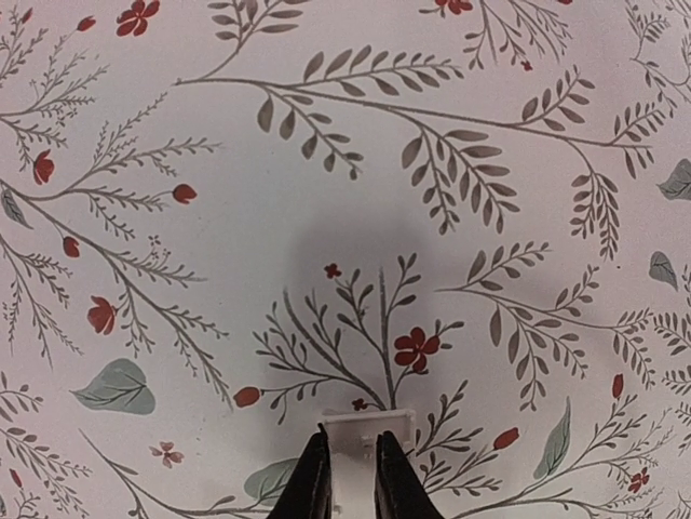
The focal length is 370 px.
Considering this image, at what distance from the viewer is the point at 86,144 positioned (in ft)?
0.309

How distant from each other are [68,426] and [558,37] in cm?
22.5

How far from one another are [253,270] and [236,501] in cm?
7.8

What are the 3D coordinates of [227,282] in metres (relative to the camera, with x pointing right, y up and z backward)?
(-0.033, -0.007, -0.098)

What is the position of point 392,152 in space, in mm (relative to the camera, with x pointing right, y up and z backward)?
(13, 29, -100)

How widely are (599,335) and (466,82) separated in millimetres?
96

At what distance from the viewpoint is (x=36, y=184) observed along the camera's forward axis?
9.3cm

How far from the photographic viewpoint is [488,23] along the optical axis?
0.328 feet

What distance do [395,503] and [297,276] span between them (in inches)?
2.45

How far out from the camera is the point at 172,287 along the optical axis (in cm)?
9.7

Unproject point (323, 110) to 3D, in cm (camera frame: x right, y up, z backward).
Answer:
(-0.7, 4.1, -9.8)

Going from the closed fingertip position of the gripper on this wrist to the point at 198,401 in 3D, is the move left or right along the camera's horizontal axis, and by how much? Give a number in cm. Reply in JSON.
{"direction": "left", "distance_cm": 4.6}

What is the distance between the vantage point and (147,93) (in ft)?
0.312

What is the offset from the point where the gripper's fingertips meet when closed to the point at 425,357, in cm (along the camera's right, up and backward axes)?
(2.1, 2.4, -0.9)

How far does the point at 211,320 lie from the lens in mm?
98

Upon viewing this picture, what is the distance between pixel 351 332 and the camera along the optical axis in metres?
0.101

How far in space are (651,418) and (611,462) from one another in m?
0.026

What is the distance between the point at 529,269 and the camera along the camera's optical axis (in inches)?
4.06

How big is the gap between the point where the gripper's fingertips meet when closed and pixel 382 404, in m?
0.015

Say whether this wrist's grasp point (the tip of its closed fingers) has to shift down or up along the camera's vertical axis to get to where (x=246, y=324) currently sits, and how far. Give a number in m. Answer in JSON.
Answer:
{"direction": "up", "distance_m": 0.034}

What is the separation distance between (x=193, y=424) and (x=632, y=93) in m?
0.196

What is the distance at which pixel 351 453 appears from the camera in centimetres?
7.9
